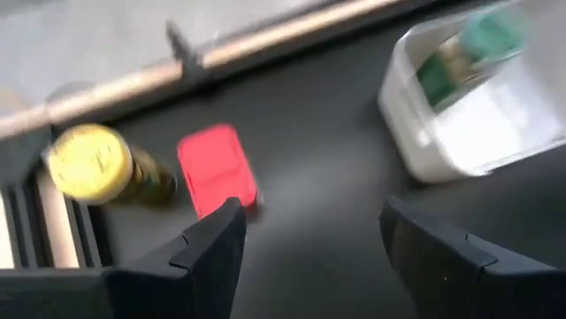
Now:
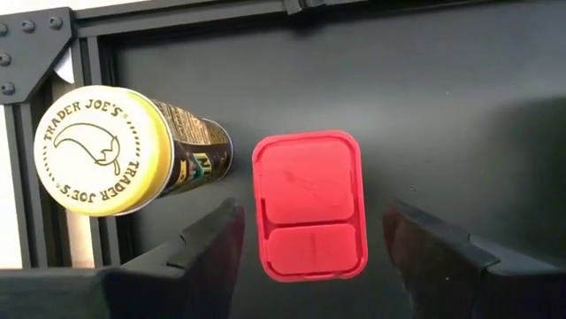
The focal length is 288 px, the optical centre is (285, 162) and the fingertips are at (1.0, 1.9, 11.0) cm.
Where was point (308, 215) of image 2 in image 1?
[214, 171]
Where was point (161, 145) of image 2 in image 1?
[122, 153]
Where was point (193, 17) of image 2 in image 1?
[133, 105]
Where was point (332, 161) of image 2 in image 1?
[221, 139]
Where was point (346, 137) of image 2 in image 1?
[226, 125]
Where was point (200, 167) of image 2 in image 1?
[150, 176]
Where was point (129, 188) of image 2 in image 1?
[106, 175]
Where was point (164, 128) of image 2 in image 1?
[124, 146]
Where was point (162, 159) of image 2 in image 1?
[124, 160]
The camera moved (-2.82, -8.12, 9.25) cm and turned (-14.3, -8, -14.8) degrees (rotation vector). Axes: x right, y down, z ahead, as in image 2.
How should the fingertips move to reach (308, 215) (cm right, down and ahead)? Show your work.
Match in image 1: (214, 171)
Lens distortion: small
Corrected for the turn = (214, 171) rotated by (14.3, 8, 14.8) degrees = (263, 86)
Disparity in y = 86 − 215 = -129 px
Pixels from centre = 86 − 162 = -76 px
Depth = (focal length × move down − pixels from centre × move ahead) / disparity = (288 × (-8.12) − (-76) × 9.25) / (-129) = (-2338.56 − (-703)) / (-129) = -1635.56 / (-129) = 12.7 cm
Right of the camera = (x − centre x) × depth / focal length = (308 − 285) × 12.7 / 288 = 1.0 cm
Down from the camera = (y − centre y) × depth / focal length = (215 − 162) × 12.7 / 288 = 2.3 cm
Offset = (right, down, depth) − fingertips = (1.0, 2.3, 12.7) − (1.0, 1.9, 11.0) = (0.0, 0.4, 1.7) cm
Between the fingers? maybe
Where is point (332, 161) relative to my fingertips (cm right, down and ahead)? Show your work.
Match in image 1: (221, 139)
Lens distortion: small
Corrected for the turn = (221, 139) rotated by (14.3, 8, 14.8) degrees = (277, 54)
Disparity in y = 54 − 161 = -107 px
Pixels from centre = 54 − 162 = -108 px
Depth = (focal length × move down − pixels from centre × move ahead) / disparity = (288 × (-8.12) − (-108) × 9.25) / (-107) = (-2338.56 − (-999)) / (-107) = -1339.56 / (-107) = 12.5 cm
Right of the camera = (x − centre x) × depth / focal length = (332 − 285) × 12.5 / 288 = 2.0 cm
Down from the camera = (y − centre y) × depth / focal length = (161 − 162) × 12.5 / 288 = 0.0 cm
Offset = (right, down, depth) − fingertips = (2.0, 0.0, 12.5) − (1.0, 1.9, 11.0) = (1.0, -1.9, 1.5) cm
Between the fingers? no
